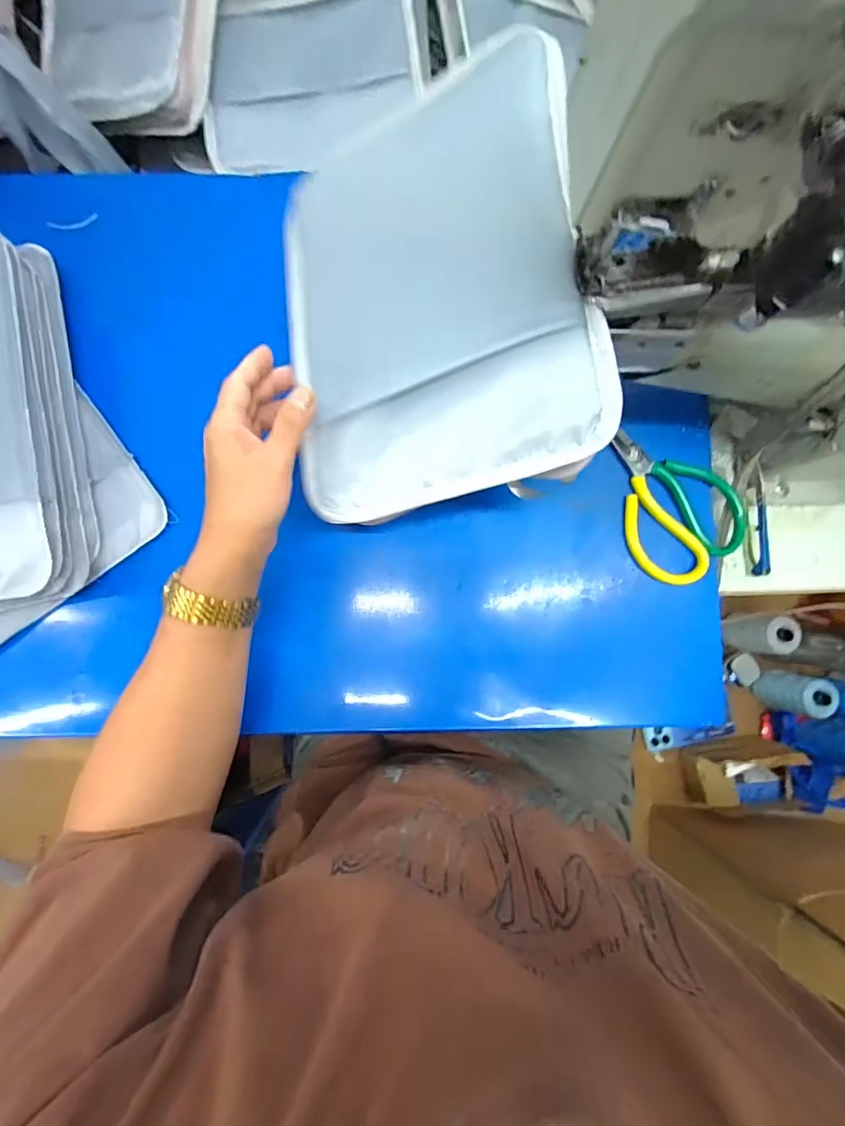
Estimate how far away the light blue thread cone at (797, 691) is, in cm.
78.9
